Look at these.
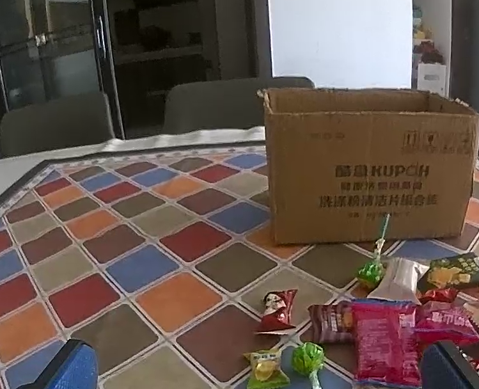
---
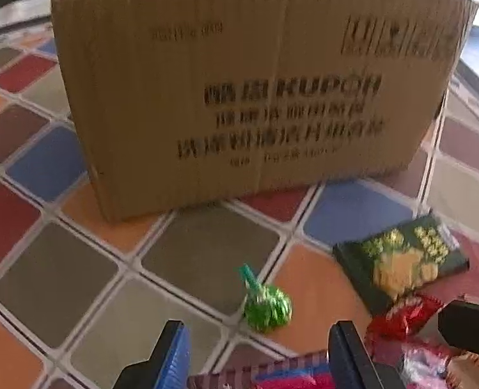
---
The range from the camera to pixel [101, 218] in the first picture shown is 542 mm.
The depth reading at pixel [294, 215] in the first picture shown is 415 mm.
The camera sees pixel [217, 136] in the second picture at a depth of 213 mm.
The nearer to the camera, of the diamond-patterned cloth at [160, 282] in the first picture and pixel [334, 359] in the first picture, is pixel [334, 359] in the first picture.
